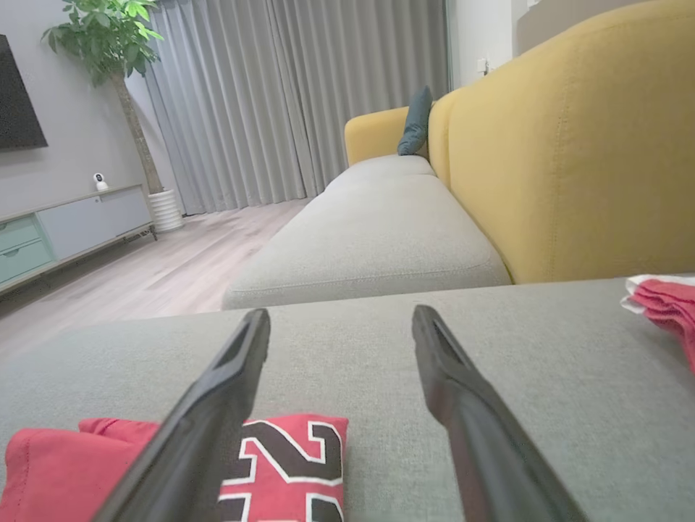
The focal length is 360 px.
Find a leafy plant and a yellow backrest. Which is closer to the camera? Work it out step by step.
Leafy plant: pixel (106, 35), depth ≈ 274.0 cm
Yellow backrest: pixel (617, 135), depth ≈ 44.2 cm
Comparison: 44.2 < 274.0
Closer to the camera: yellow backrest
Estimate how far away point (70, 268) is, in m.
2.735
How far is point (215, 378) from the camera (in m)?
0.081
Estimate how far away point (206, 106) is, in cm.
371.1
